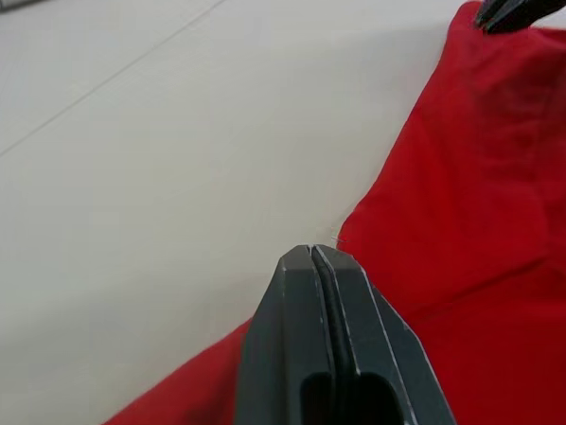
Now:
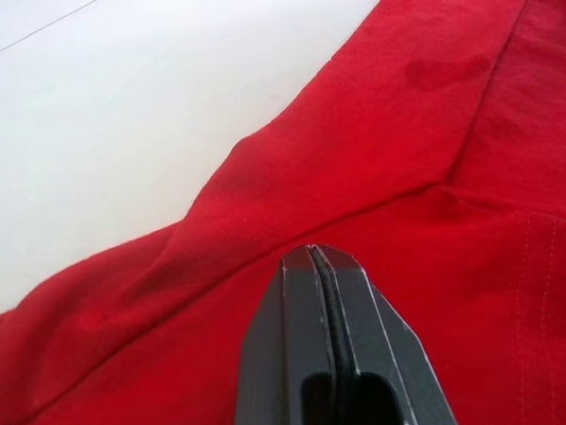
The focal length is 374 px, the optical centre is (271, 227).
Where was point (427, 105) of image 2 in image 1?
[504, 175]
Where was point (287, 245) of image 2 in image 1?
hidden
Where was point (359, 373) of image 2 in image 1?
on the gripper
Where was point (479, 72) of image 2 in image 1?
[551, 141]
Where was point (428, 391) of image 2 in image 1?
on the gripper
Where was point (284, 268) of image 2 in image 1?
on the gripper
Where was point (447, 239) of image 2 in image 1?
[545, 322]
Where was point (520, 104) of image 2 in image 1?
out of view
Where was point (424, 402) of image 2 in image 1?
on the gripper
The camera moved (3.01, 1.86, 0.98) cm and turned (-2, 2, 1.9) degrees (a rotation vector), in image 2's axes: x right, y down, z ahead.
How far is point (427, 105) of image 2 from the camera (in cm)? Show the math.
In image 1: (504, 175)
Lens distortion: small
Without the rotation = (504, 175) rotated by (2, -2, -1.9) degrees = (486, 155)
Parallax in x = 486 − 427 = 59 px
Pixels from centre = 486 − 271 = 215 px
Depth = (focal length × move right − pixels from centre × move ahead) / parallax = (374 × 3.01 − 215 × 0.98) / 59 = (1125.74 − 210.7) / 59 = 915.04 / 59 = 15.5 cm
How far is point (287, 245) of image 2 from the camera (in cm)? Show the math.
In image 1: hidden, so can't triangulate
Depth ≈ 10.9 cm
